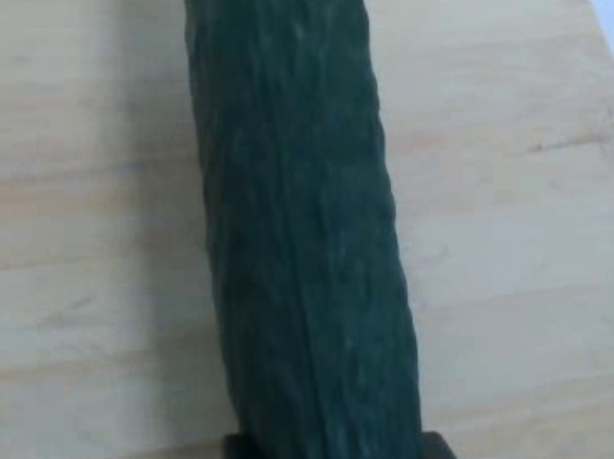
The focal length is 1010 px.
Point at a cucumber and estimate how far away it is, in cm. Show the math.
Position in the image: (317, 342)
Edges: (220, 323), (407, 295)
Apparent size = √((407 - 220)² + (323 - 295)²) = 189 px
Actual size ≈ 3.4 cm
Distance from the camera = focal length × actual size / apparent size = 1010 × 3.4 / 189 = 18.2 cm
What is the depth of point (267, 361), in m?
0.18
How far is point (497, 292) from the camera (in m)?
0.24
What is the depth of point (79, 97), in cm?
23.9
